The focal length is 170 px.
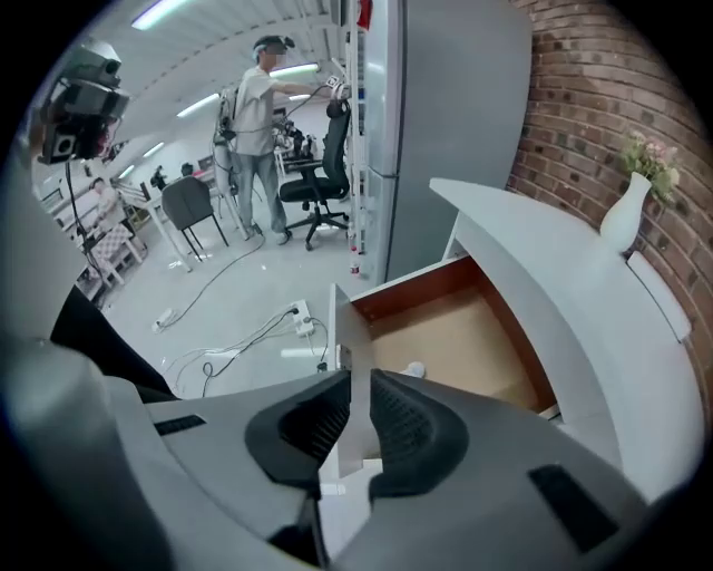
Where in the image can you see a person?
(259, 133)

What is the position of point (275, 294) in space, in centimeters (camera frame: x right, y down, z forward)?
(-59.6, 8.2, 114.6)

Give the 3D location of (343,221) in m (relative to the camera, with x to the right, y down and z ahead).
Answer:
(-0.174, -0.743, 1.937)

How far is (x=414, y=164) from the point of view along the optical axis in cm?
50.3

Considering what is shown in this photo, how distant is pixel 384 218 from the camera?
65.2cm

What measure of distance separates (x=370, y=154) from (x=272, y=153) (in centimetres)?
119.9

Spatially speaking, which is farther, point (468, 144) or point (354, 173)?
point (354, 173)

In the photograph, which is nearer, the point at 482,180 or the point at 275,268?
the point at 482,180

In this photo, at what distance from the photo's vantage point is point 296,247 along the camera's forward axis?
156.6cm

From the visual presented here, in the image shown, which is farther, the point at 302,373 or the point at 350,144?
the point at 350,144

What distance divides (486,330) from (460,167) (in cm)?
59.7

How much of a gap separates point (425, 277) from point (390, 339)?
0.541 ft

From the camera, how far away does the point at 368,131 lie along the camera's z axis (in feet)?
2.110

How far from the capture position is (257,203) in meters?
2.619

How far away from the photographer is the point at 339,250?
151.2cm

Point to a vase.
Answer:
(624,212)

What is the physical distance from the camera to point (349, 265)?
1.355m

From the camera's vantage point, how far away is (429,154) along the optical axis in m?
0.479

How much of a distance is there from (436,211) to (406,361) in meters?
0.613
